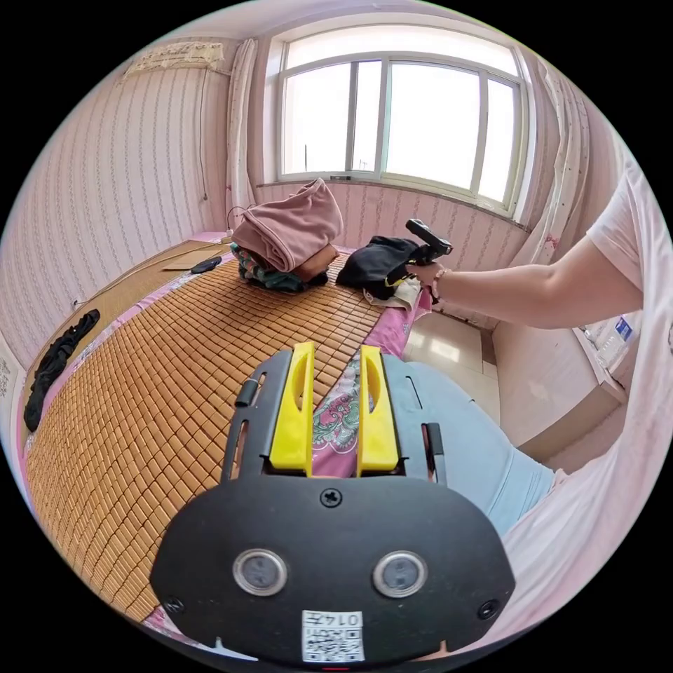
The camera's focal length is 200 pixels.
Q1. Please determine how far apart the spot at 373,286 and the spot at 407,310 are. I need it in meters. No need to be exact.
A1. approx. 0.14 m

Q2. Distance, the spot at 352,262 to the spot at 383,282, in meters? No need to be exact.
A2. approx. 0.14 m

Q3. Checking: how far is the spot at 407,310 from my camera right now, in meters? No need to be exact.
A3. approx. 0.62 m

